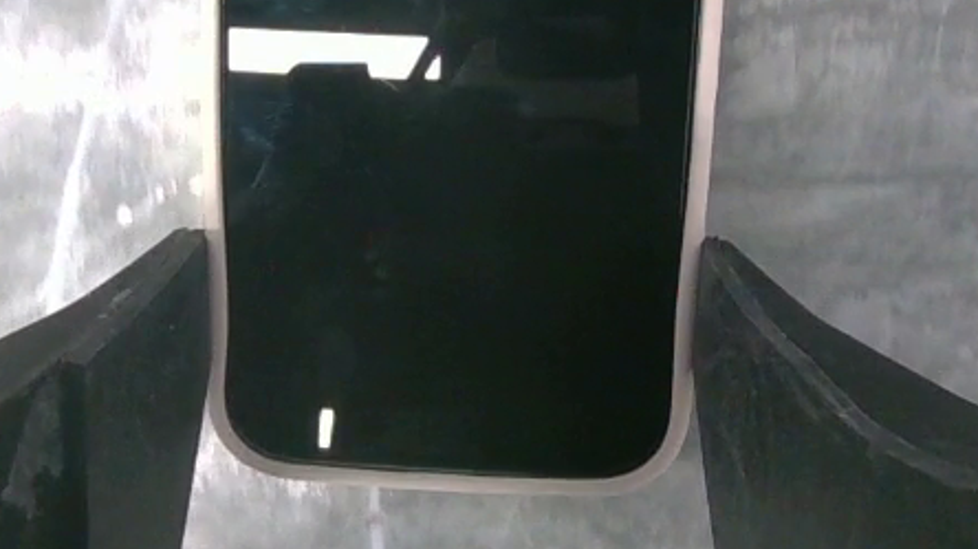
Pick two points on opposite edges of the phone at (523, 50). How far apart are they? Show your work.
True span ≈ 7.3 cm
Endpoints: (217, 44), (717, 55)
Span in pixels = √((717 - 217)² + (55 - 44)²) = 500 px
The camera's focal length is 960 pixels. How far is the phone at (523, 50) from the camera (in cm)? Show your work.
Depth = focal length × true span / span in pixels = 960 × 7.3 / 500 = 14.0 cm
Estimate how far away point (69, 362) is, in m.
0.094
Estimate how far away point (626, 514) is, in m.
0.158
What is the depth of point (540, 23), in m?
0.139
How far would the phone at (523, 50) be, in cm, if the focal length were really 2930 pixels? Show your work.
Depth = focal length × true span / span in pixels = 2930 × 7.3 / 500 = 42.8 cm
